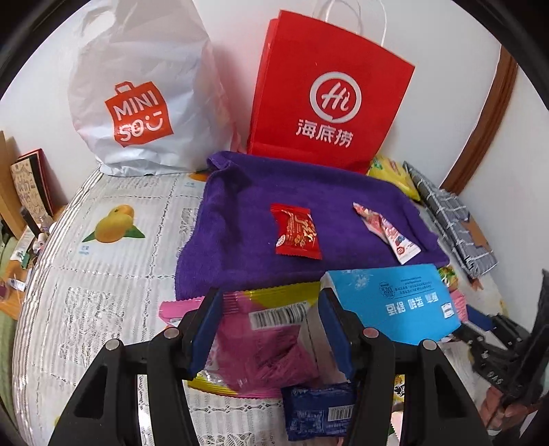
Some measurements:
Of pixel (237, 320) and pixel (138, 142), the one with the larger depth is pixel (138, 142).
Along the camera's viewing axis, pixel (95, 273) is 16.1 centimetres out.
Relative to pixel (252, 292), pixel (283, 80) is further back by 10.8 centimetres.
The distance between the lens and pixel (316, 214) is 28.9 centimetres.
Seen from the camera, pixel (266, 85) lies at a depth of 23.7 centimetres.
